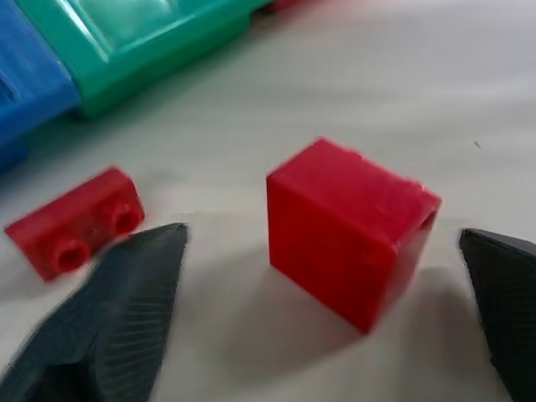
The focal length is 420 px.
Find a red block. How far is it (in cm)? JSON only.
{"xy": [346, 228], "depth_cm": 8.8}
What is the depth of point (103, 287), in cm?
6.8
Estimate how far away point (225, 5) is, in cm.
17.9
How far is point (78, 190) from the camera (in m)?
0.119
